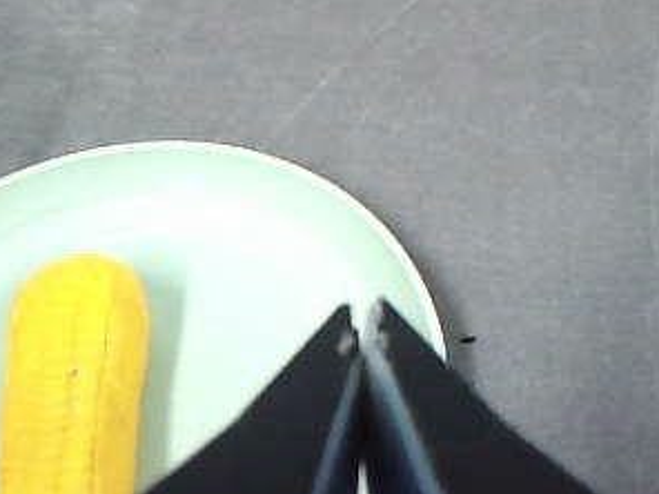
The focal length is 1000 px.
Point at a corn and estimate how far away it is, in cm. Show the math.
Position in the image: (76, 354)
Opposite edges: (6, 383), (139, 396)
Size in pixels = √((139 - 6)² + (396 - 383)²) = 134 px
Physical size ≈ 3.8 cm
Distance from the camera = focal length × physical size / size in pixels = 1000 × 3.8 / 134 = 28.4 cm
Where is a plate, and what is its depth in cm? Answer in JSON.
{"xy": [246, 248], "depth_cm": 35.5}
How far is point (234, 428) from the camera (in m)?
0.094
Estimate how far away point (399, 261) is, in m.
0.328
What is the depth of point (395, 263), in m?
0.329
